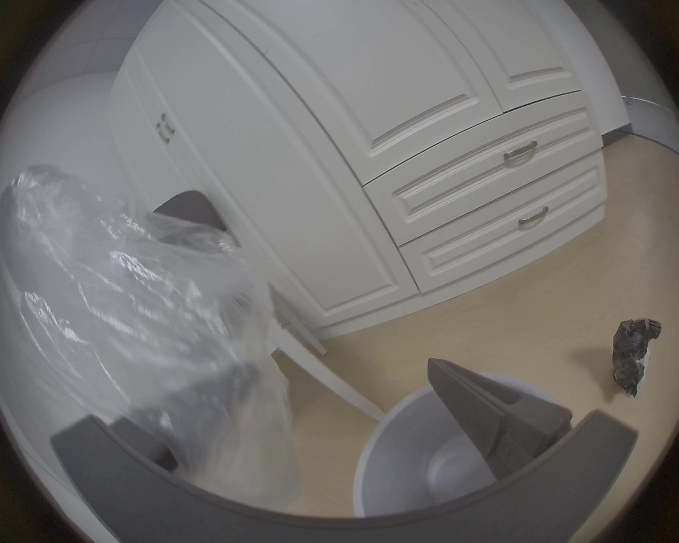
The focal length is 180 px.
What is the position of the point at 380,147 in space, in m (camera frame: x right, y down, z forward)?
(0.093, -0.280, 0.360)

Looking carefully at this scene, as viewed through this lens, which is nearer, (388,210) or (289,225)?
(388,210)

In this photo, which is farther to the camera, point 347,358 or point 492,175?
point 347,358

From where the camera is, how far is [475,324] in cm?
42.7

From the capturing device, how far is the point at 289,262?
58.0 cm

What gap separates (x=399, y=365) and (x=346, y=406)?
0.20 meters

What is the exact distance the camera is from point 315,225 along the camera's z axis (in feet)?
1.62

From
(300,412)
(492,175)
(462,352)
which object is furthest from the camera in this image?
(300,412)

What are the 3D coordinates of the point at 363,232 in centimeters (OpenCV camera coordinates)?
(6.5, -10.6, 47.9)

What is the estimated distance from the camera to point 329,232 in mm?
498

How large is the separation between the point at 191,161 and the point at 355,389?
0.90 m

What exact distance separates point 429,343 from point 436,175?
17.62 inches

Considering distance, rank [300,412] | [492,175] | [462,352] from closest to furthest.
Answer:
1. [492,175]
2. [462,352]
3. [300,412]

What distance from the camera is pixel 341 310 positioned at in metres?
0.65

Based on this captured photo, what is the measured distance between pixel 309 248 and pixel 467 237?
1.463 ft

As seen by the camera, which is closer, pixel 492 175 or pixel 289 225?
pixel 492 175

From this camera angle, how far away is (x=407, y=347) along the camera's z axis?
1.698 feet

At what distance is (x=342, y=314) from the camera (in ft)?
2.18

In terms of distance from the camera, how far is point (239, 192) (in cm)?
47.6

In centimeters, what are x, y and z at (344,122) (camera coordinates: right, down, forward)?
(1.1, -33.7, 34.0)

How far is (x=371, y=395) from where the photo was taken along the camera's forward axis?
456 mm

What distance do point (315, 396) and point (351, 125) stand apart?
79.4 cm

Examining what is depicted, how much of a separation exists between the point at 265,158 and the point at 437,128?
0.42m
